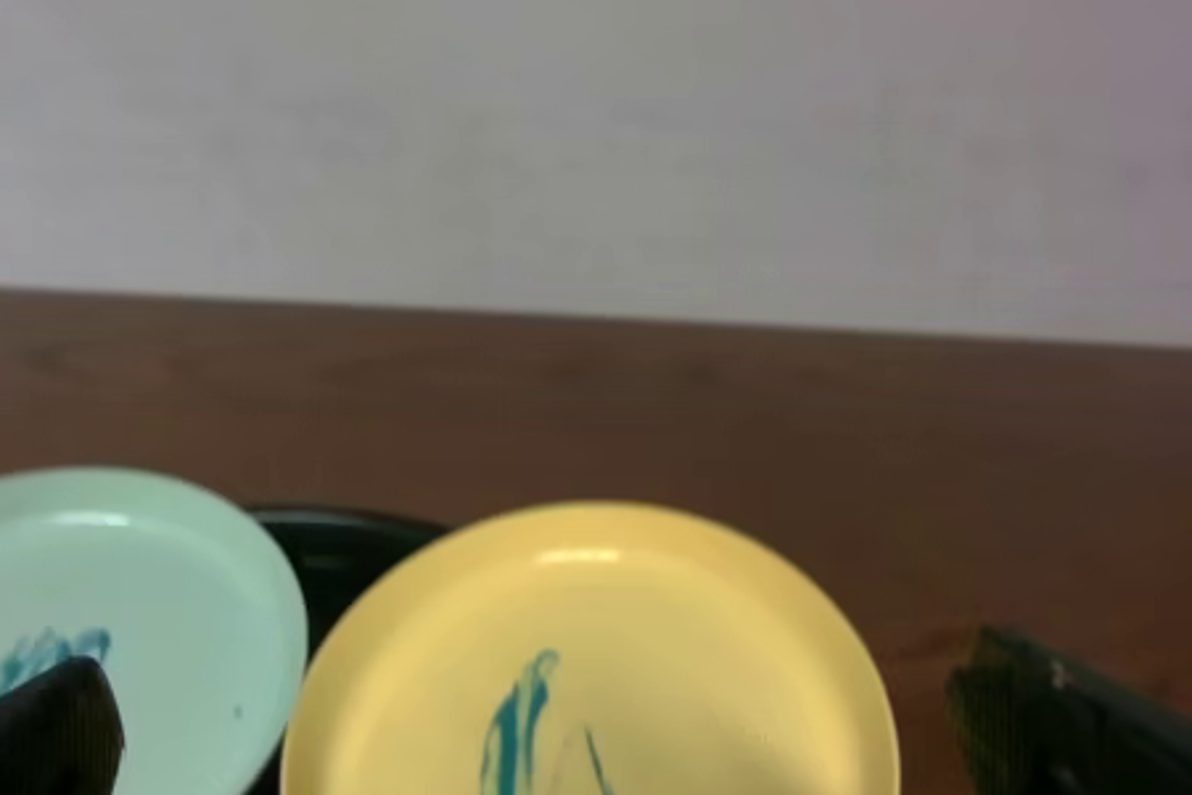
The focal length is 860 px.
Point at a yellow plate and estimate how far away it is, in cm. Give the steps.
Position in the image: (593, 709)
Edges: (302, 691), (881, 691)
Apparent size = 881 - 302 = 579 px
True size ≈ 17.9 cm
Distance = focal length * true size / apparent size = 860 * 17.9 / 579 = 26.6 cm
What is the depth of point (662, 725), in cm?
27.5
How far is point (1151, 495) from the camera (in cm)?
45.5
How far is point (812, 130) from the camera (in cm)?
55.5
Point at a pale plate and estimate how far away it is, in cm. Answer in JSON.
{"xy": [112, 563], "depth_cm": 33.2}
